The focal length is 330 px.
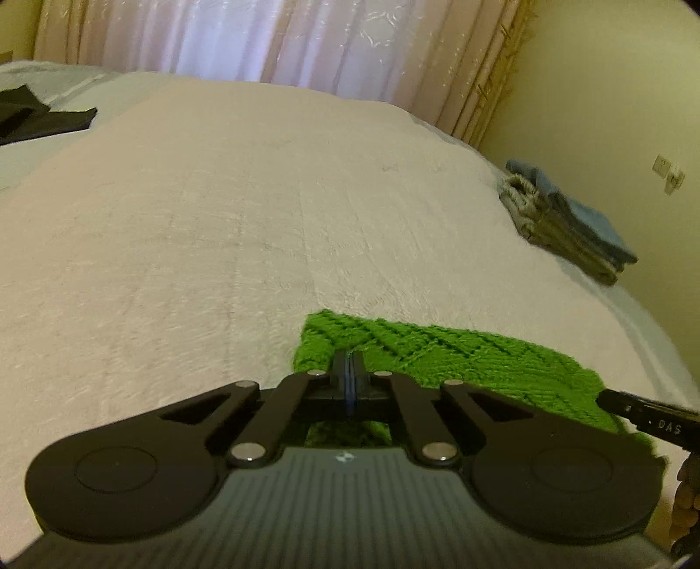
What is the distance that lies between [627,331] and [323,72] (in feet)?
4.681

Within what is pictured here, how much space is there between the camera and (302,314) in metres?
0.238

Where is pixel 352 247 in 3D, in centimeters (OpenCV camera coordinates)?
(0.5, -3.9, 32.6)

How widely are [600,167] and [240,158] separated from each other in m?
1.544

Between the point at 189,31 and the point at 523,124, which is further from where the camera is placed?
the point at 523,124

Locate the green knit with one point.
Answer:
(442, 355)

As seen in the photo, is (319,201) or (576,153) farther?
(576,153)

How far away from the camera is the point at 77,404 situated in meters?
0.126

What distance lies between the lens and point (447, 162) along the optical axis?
0.685 meters

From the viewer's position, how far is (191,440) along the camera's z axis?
2.42 inches

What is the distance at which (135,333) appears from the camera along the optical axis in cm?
17.6

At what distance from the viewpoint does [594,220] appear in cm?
54.2

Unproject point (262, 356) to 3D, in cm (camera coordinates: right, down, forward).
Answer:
(-5.3, 4.4, 19.9)

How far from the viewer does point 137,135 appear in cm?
41.6

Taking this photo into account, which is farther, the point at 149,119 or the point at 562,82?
the point at 562,82

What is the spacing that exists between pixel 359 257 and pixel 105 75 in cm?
104.6

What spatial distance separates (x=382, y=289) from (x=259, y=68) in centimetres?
131.3

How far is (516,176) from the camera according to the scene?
612mm
